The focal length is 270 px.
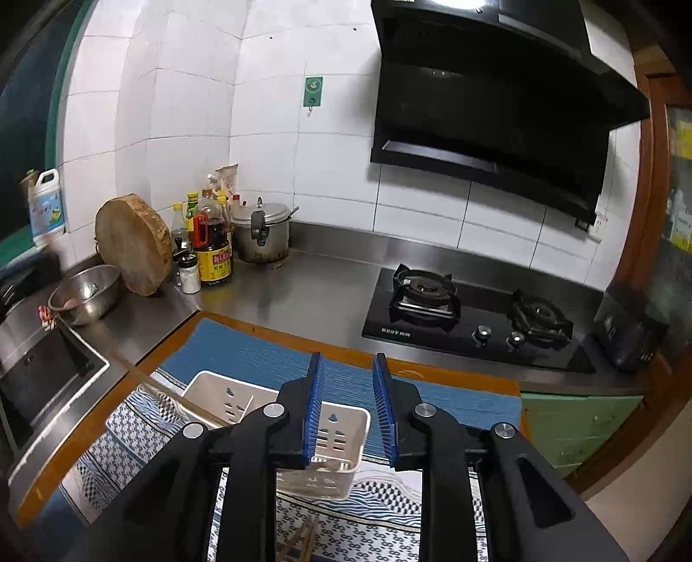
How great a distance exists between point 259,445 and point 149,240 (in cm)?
70.8

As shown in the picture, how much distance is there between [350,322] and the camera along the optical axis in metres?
0.67

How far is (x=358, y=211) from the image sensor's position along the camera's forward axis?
0.96m

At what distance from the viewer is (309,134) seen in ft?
2.83

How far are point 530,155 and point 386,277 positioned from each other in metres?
0.68

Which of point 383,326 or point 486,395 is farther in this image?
point 383,326

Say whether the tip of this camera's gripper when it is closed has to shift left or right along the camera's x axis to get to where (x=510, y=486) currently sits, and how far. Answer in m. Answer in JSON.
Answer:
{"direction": "right", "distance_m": 0.042}

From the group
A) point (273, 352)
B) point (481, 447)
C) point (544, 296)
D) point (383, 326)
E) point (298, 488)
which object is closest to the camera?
point (481, 447)

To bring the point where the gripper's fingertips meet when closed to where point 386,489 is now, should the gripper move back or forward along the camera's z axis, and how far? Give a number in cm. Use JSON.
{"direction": "forward", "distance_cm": 15.5}

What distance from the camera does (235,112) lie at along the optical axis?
34.08 inches

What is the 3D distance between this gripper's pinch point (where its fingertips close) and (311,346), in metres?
0.44

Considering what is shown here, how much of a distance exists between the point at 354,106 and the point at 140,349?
98.9 cm

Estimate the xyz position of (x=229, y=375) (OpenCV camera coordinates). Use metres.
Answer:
(-0.209, 0.147, 0.438)

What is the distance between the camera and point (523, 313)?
725 millimetres

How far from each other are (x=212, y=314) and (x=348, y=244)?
1.895 feet

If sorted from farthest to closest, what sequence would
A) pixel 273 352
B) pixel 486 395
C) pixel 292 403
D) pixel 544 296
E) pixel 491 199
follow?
pixel 544 296, pixel 491 199, pixel 273 352, pixel 486 395, pixel 292 403

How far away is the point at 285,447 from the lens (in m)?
0.07

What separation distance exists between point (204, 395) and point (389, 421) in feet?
0.89

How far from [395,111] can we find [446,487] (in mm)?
915

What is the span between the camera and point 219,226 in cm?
70.7

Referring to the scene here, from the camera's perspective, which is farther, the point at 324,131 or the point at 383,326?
the point at 324,131

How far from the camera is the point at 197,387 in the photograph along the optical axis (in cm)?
25.4

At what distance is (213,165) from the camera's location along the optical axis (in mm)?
890

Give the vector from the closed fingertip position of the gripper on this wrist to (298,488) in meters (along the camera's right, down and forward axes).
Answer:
(-0.057, 0.197, 0.127)

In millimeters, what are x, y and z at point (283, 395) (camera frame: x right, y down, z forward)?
(-22, 37, 91)

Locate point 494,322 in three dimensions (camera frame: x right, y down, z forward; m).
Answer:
(0.460, 0.086, 0.723)

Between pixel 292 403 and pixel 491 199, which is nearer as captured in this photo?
pixel 292 403
